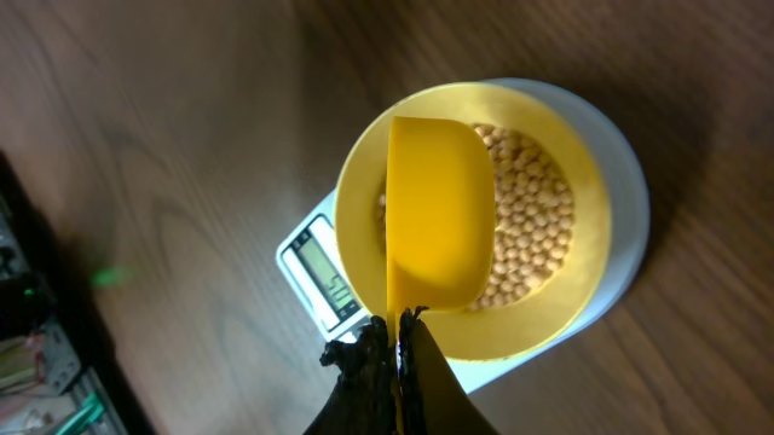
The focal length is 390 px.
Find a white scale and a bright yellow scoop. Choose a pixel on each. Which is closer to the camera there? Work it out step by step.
White scale: at (307, 251), depth ≈ 27.8 cm
Bright yellow scoop: at (439, 163), depth ≈ 11.2 cm
Compare the depths: 11.2 < 27.8
Closer to the camera: bright yellow scoop
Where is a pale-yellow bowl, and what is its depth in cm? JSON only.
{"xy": [487, 334], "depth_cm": 18.3}
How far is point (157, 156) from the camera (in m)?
0.360
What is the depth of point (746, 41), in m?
0.188
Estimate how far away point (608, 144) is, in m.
0.181
